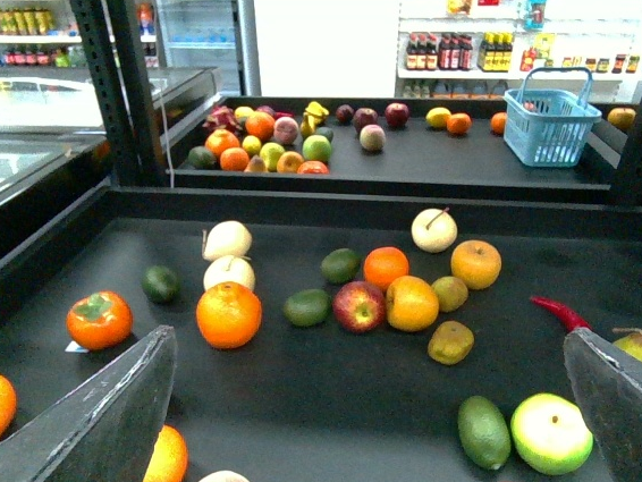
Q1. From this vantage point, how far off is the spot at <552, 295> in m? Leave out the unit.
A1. 0.774

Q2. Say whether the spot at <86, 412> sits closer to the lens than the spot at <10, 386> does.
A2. yep

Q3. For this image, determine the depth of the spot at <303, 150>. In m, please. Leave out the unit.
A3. 1.391

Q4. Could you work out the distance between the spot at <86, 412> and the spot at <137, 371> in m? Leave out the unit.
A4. 0.012

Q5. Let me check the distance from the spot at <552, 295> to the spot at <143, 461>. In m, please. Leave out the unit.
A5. 0.816

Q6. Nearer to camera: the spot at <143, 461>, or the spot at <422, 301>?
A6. spot at <143, 461>

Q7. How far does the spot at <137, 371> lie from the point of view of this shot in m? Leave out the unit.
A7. 0.083

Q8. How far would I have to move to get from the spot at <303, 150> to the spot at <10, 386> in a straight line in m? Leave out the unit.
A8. 0.993

